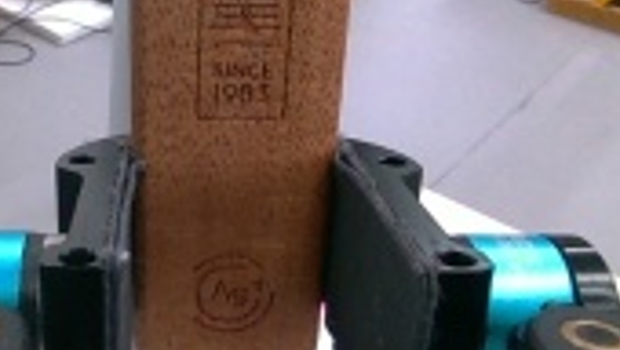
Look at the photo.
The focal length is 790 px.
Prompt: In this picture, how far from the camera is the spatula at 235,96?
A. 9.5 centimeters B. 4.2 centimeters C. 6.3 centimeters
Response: A

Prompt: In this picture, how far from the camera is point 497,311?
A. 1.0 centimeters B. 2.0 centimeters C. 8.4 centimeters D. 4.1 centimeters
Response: C

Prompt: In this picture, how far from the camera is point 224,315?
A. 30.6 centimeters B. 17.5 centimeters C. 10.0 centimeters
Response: C

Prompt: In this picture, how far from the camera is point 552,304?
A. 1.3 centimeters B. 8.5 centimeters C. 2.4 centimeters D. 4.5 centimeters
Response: B

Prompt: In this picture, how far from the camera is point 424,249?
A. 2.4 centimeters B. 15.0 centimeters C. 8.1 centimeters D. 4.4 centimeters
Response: C

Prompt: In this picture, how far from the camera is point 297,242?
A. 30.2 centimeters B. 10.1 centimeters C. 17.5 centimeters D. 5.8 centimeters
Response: B

